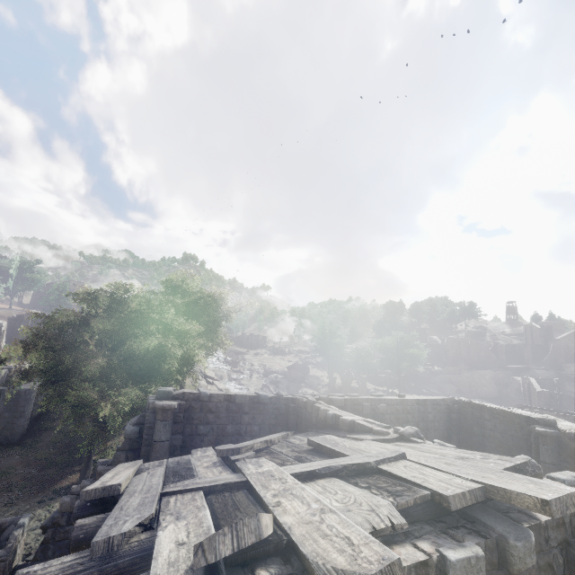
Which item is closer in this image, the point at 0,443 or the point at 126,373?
the point at 126,373

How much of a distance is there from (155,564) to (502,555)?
13.1ft

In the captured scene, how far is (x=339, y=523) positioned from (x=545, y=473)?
44.6 ft

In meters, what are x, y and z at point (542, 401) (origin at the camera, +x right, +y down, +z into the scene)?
(37.98, 16.95, 42.88)

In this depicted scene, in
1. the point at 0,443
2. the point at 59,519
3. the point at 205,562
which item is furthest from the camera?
the point at 0,443

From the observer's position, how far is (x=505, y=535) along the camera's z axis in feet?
11.5

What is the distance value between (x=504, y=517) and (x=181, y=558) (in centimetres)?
413

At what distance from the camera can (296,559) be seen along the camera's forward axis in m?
3.04

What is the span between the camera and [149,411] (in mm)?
10289

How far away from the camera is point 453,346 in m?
68.6

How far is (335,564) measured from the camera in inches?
103

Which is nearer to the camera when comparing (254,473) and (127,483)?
(254,473)

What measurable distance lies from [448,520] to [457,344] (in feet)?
248

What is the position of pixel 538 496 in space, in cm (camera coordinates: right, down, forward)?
(294, 245, 337)

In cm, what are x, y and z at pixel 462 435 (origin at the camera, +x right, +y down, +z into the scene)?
(933, 789, 1535)

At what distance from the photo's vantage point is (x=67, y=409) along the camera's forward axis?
1256cm

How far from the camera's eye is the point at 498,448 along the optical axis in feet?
45.0

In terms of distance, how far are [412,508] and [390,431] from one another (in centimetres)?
403

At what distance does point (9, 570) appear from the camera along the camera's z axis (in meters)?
8.55

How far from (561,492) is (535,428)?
11.7m

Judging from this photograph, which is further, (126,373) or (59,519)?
(126,373)

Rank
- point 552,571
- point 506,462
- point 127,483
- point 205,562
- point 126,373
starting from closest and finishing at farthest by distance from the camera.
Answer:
point 205,562 → point 552,571 → point 506,462 → point 127,483 → point 126,373

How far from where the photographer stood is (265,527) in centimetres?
246
